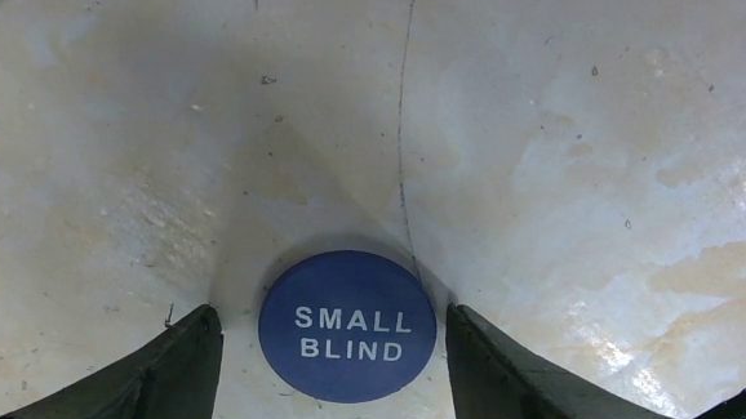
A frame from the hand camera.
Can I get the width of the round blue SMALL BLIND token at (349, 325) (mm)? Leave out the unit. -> 47
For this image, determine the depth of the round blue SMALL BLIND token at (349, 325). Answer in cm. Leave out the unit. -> 14.8
